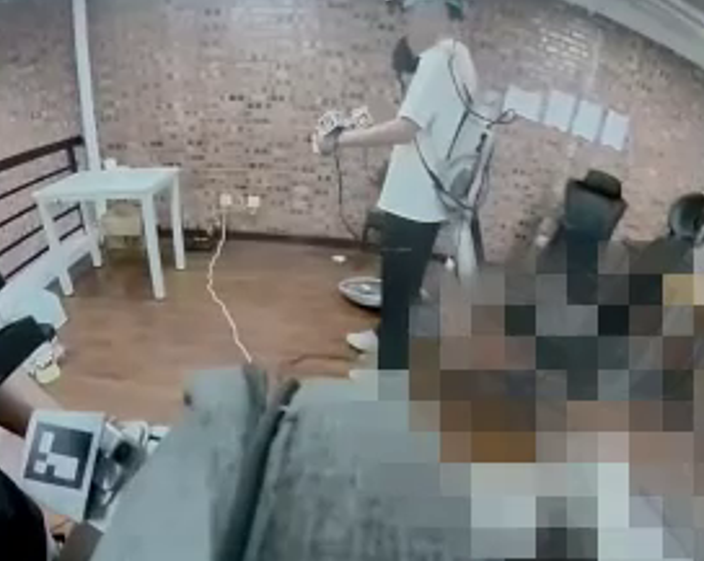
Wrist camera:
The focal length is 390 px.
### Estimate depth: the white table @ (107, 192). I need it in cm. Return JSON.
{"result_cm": 197}

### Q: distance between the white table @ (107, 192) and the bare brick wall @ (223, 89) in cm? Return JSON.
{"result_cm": 136}

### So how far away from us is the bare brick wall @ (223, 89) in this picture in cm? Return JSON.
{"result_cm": 288}

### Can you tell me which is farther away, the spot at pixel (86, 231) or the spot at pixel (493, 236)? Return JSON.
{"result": "spot at pixel (493, 236)"}

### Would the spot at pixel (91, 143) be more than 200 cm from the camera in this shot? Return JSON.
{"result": true}

